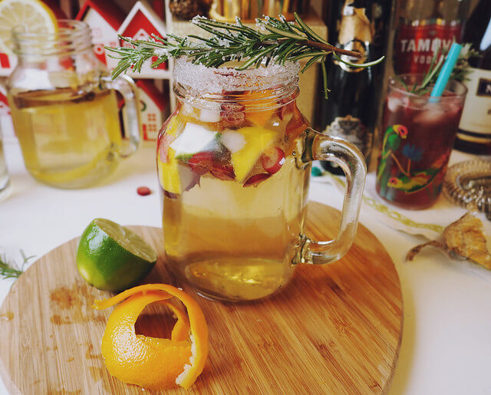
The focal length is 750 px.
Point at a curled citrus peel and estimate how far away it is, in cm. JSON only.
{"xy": [150, 350], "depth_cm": 40.6}
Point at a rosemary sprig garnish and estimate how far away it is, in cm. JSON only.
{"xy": [237, 45], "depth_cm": 40.2}
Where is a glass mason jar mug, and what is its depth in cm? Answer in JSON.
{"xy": [244, 181], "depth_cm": 42.3}
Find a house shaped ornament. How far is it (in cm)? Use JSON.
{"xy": [151, 109], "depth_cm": 67.9}
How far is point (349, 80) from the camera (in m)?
0.602
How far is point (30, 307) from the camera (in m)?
0.460
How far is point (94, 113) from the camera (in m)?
0.595
